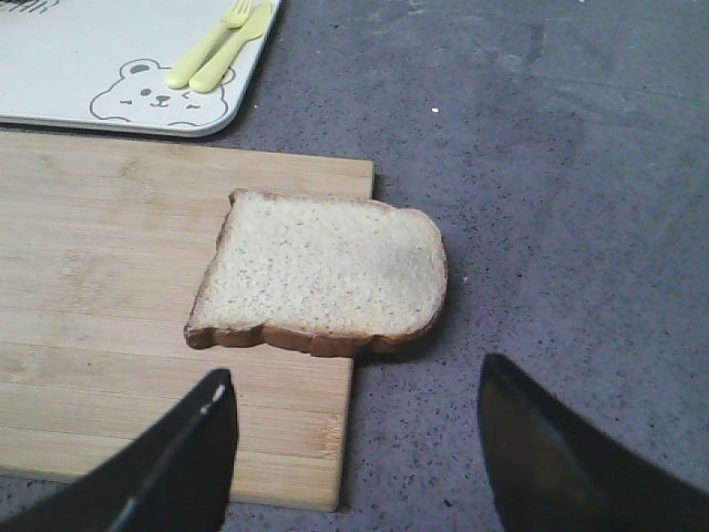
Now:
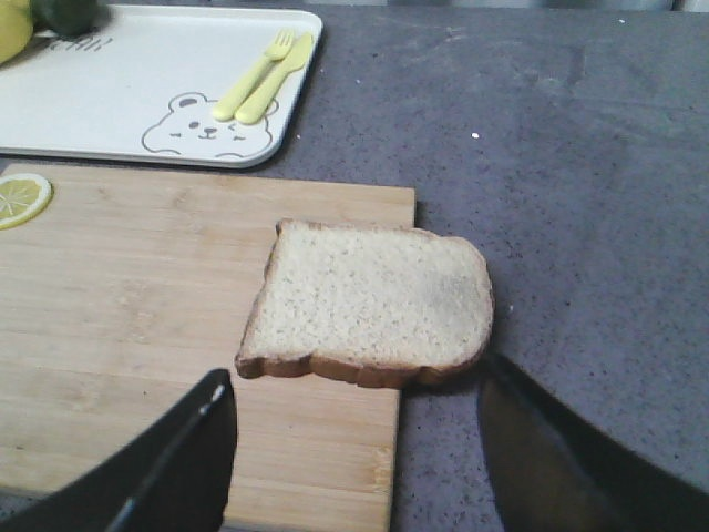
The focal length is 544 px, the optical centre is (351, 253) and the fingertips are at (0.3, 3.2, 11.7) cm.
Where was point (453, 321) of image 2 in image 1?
[407, 292]
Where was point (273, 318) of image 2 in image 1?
[224, 288]
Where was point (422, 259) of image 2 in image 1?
[378, 231]
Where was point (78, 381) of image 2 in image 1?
[17, 353]
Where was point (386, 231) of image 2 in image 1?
[342, 202]
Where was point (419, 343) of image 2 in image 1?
[372, 312]
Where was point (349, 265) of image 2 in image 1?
[304, 236]
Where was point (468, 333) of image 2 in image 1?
[421, 302]
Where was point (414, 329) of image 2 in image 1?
[368, 299]
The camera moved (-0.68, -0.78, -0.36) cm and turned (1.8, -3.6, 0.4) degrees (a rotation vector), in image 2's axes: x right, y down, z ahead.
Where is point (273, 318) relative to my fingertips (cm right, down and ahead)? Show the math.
Match in image 1: (224, 288)
Lens distortion: small
With the camera's turn undone = (224, 288) rotated by (-1.8, 3.6, -0.4) degrees = (260, 305)
Parallax in x = 260 - 273 = -13 px
Pixels from centre = 260 - 351 = -91 px
Depth = (focal length * move right - pixels from centre * move ahead) / parallax = (544 * (-0.68) - (-91) * (-0.36)) / (-13) = (-369.92 - 32.76) / (-13) = -402.68 / (-13) = 31.0 cm
Right of the camera = (x - centre x) * depth / focal length = (273 - 351) * 31.0 / 544 = -4.4 cm
Down from the camera = (y - centre y) * depth / focal length = (318 - 253) * 31.0 / 544 = 3.7 cm
Offset = (right, down, depth) - fingertips = (-4.4, 3.7, 31.0) - (0.3, 3.2, 11.7) = (-4.7, 0.5, 19.3) cm
Would the fingertips close on that exact spot? no
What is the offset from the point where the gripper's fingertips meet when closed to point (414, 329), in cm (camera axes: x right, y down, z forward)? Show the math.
Match in image 1: (368, 299)
Lens distortion: small
With the camera's turn undone = (368, 299) rotated by (-1.8, 3.6, -0.4) degrees = (403, 316)
Parallax in y = 316 - 329 = -13 px
Pixels from centre = 316 - 253 = 63 px
Depth = (focal length * move down - pixels from centre * move ahead) / parallax = (544 * (-0.78) - 63 * (-0.36)) / (-13) = (-424.32 - (-22.68)) / (-13) = -401.64 / (-13) = 30.9 cm
Right of the camera = (x - centre x) * depth / focal length = (414 - 351) * 30.9 / 544 = 3.6 cm
Down from the camera = (y - centre y) * depth / focal length = (329 - 253) * 30.9 / 544 = 4.3 cm
Offset = (right, down, depth) - fingertips = (3.6, 4.3, 30.9) - (0.3, 3.2, 11.7) = (3.3, 1.1, 19.2) cm
Would the fingertips close on that exact spot? no
